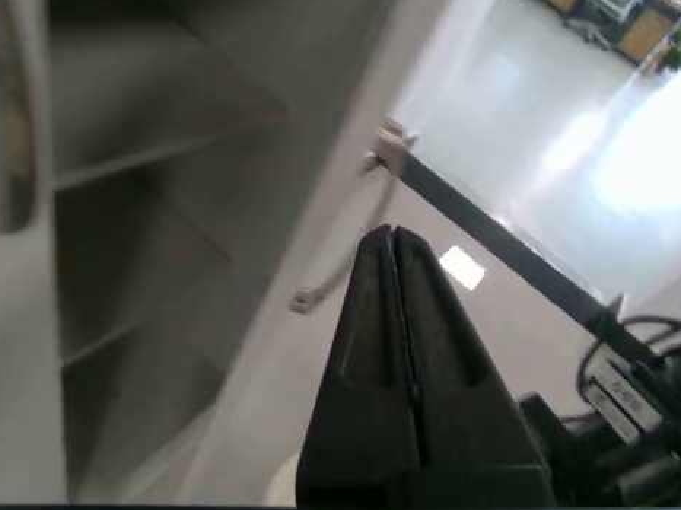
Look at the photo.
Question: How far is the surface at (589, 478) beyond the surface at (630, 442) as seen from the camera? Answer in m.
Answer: approx. 0.04 m

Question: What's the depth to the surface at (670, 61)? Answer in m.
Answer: approx. 3.98 m

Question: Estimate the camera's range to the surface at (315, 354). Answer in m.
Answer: approx. 1.05 m

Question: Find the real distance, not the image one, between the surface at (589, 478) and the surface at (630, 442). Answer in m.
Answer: approx. 0.06 m

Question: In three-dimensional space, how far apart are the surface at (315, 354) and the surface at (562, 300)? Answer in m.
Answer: approx. 0.93 m

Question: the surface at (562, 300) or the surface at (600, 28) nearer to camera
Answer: the surface at (562, 300)

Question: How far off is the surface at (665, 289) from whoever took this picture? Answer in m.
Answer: approx. 1.23 m

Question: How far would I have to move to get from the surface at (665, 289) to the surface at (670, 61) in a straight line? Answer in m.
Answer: approx. 3.80 m

